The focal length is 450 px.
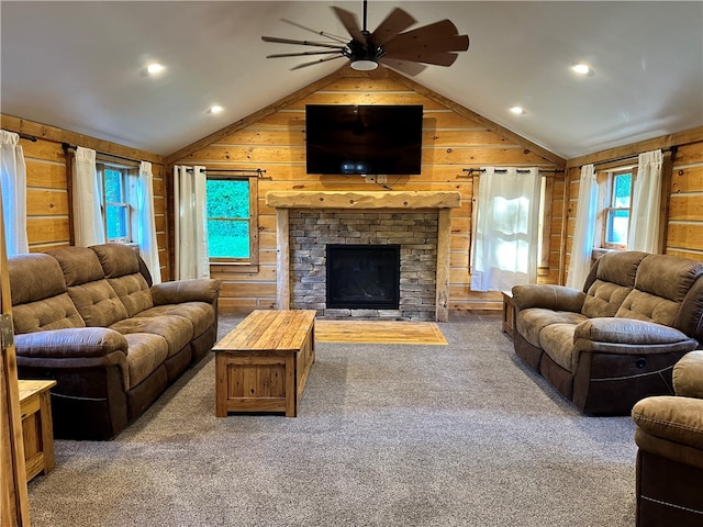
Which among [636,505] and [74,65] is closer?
[636,505]

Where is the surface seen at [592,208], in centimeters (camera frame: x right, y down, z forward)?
(267, -61, 501)

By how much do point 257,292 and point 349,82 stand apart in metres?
3.04

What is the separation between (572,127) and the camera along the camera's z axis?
4.80 metres

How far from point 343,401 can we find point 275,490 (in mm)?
1110

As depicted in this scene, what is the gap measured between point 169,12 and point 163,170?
10.6 feet

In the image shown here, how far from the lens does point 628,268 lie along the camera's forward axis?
150 inches

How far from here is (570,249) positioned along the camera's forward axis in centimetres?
577

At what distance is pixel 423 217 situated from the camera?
5.78 meters

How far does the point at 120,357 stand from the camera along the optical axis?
270 cm

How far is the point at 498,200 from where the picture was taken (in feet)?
19.1

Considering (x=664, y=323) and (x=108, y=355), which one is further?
(x=664, y=323)

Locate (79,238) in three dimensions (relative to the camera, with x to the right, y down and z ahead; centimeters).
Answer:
(-240, -22, 400)

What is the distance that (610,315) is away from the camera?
3.79m

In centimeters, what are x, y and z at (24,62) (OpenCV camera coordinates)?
(-206, -127, 285)

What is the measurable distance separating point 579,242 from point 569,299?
1112 millimetres

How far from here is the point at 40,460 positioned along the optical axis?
2.30 meters

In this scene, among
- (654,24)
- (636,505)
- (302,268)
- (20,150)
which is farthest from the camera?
(302,268)

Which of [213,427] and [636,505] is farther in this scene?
[213,427]

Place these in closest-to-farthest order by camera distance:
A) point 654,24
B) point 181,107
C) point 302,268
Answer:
point 654,24 < point 181,107 < point 302,268

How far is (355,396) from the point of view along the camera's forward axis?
335 cm

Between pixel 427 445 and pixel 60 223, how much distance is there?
351 centimetres

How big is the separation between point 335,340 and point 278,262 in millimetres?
1411
